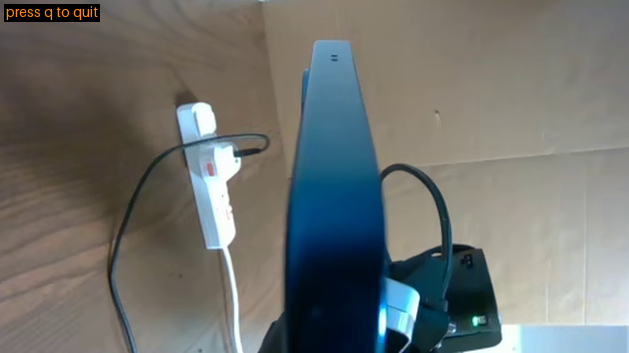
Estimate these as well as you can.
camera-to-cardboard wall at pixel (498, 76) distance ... 32 inches
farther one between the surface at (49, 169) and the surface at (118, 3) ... the surface at (118, 3)
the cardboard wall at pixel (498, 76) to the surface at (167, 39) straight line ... 25 inches
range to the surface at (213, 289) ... 23 inches
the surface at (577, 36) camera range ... 30 inches
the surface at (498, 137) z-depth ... 33 inches
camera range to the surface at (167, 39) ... 21 inches
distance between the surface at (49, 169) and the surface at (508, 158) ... 32 inches
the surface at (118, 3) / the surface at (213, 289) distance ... 15 inches
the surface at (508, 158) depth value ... 33 inches
